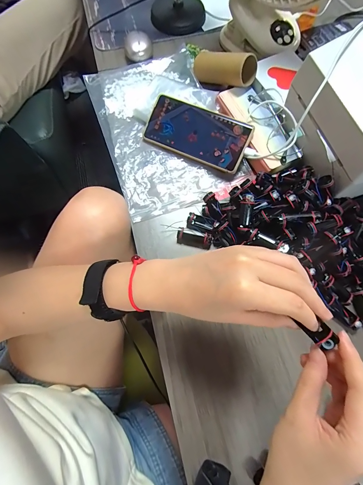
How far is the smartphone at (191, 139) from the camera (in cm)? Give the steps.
Edges: (150, 116), (244, 152)
Actual span parallel to the image plane ≈ 15.6 cm
Apparent span = √((244 − 150)² + (152 − 116)²) = 101 px
Focal length ≈ 260 px
Distance from the camera = focal length × actual span / apparent span = 260 × 15.6 / 101 = 40.2 cm
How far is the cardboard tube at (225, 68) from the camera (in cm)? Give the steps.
Edges: (193, 67), (256, 71)
Actual span parallel to the image plane ≈ 10.3 cm
Apparent span = √((256 − 193)² + (71 − 67)²) = 63 px
Distance from the camera = focal length × actual span / apparent span = 260 × 10.3 / 63 = 42.5 cm
